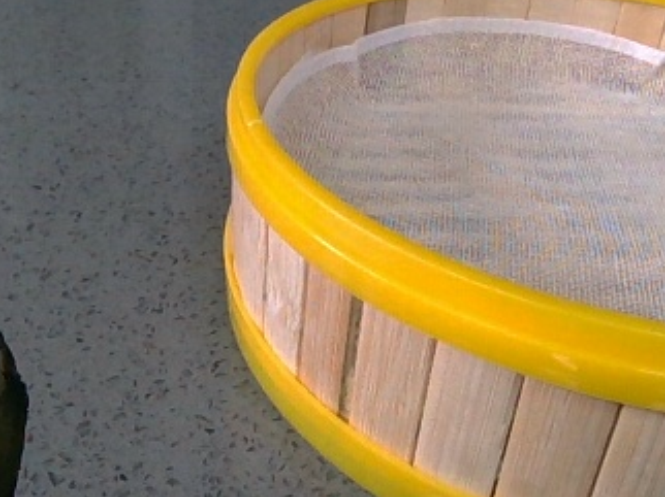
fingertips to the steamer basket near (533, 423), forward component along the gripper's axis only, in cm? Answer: It's 4.0 cm.
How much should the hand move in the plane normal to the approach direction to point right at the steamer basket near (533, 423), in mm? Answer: Shift 39 mm right and 46 mm down.
